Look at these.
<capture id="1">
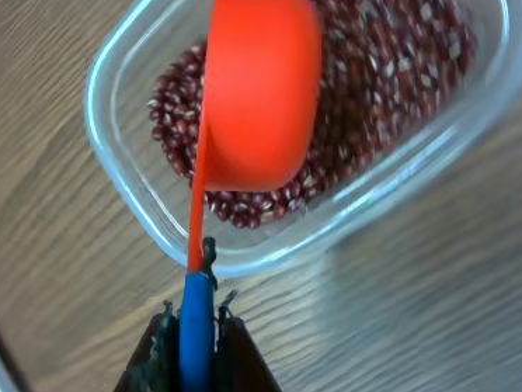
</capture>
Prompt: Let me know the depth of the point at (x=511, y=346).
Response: roughly 22.3 centimeters

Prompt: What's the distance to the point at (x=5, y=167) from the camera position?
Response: roughly 28.6 centimeters

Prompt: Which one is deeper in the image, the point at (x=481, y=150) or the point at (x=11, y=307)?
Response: the point at (x=11, y=307)

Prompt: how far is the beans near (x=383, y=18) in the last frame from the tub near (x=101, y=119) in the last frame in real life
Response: roughly 12.5 centimeters

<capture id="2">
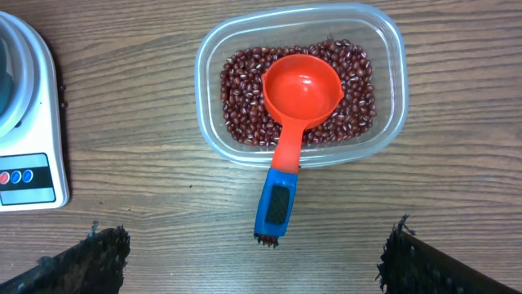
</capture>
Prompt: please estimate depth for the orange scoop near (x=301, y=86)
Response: roughly 23.2 centimeters

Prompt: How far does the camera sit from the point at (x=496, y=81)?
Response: roughly 25.1 centimeters

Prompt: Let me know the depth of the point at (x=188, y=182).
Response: roughly 28.6 centimeters

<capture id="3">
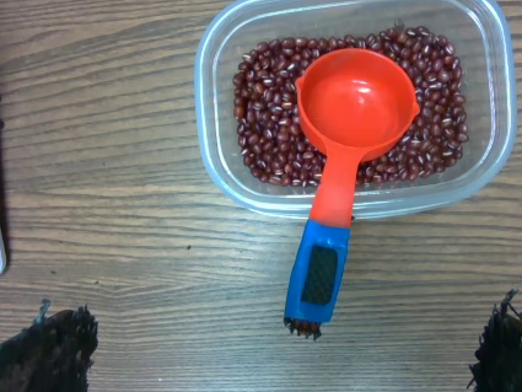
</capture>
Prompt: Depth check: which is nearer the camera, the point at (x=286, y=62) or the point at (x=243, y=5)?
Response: the point at (x=243, y=5)

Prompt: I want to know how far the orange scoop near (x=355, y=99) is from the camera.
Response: roughly 22.8 centimeters

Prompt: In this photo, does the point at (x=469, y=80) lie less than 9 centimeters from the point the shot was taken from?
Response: no

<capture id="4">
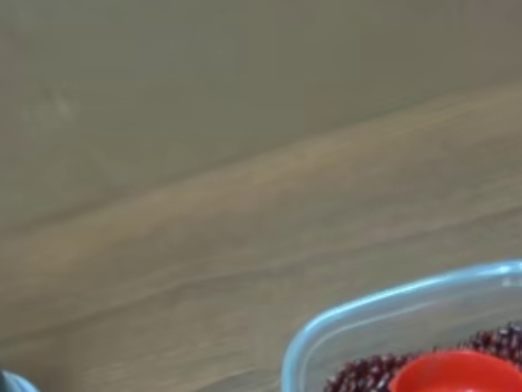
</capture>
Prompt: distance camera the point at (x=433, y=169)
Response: roughly 48.2 centimeters

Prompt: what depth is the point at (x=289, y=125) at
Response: roughly 56.4 centimeters

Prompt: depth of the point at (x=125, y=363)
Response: roughly 43.2 centimeters

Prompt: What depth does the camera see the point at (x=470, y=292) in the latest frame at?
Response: roughly 30.5 centimeters

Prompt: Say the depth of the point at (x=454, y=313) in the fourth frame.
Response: roughly 31.1 centimeters

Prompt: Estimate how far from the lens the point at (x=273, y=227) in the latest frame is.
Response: roughly 49.3 centimeters

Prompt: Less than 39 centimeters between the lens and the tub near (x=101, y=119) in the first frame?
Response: yes

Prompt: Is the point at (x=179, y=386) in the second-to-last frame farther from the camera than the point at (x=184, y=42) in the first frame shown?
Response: yes

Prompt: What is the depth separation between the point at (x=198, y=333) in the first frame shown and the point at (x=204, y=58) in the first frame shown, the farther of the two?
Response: roughly 13.3 centimeters

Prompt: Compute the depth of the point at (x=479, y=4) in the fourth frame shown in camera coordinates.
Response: roughly 50.0 centimeters

